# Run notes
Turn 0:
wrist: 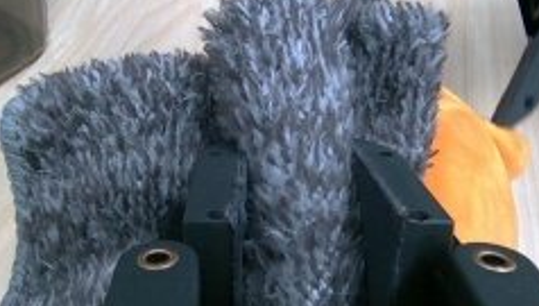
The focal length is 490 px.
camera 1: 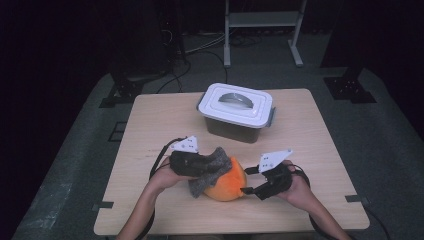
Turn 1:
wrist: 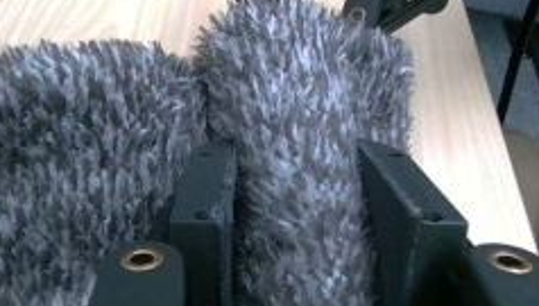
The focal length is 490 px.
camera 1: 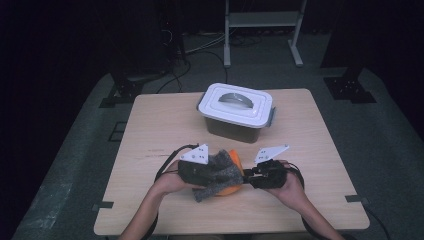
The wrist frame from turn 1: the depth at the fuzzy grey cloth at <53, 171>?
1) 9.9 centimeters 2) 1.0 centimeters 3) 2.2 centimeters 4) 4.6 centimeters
1

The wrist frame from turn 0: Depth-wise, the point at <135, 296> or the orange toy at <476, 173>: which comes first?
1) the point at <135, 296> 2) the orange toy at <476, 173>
1

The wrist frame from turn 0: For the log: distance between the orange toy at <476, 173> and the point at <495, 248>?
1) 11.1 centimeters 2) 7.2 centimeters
2

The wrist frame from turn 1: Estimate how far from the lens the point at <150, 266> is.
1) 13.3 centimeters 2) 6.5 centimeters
2

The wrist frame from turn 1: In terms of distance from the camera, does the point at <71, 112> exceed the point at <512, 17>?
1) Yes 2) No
2

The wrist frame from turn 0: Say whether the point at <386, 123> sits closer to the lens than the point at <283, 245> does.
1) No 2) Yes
1

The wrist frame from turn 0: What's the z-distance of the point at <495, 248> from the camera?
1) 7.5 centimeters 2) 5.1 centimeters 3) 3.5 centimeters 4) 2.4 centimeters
1

